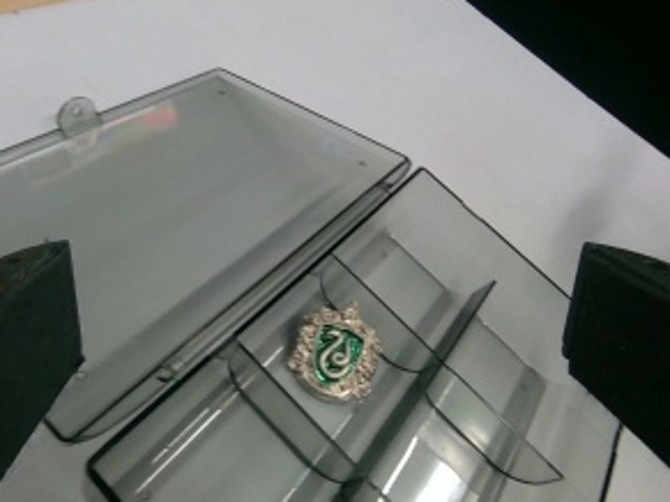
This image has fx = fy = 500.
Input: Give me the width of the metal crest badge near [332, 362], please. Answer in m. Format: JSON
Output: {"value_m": 0.033}
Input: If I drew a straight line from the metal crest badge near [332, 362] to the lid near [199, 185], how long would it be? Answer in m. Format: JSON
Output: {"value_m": 0.102}
